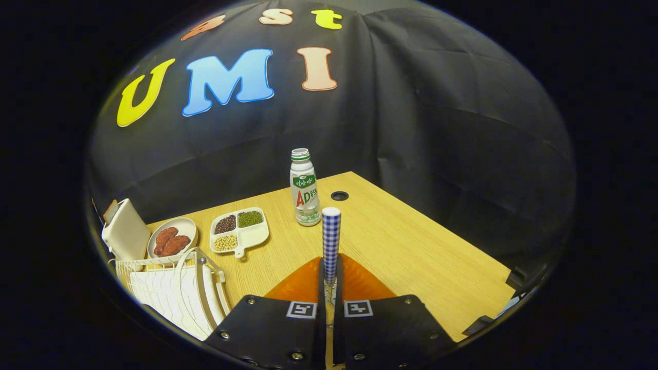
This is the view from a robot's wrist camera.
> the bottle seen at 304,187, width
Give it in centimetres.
5 centimetres.
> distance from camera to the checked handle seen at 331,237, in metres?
0.10 metres.
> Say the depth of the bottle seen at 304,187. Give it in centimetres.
34 centimetres.
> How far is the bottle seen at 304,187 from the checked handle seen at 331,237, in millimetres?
246 millimetres.
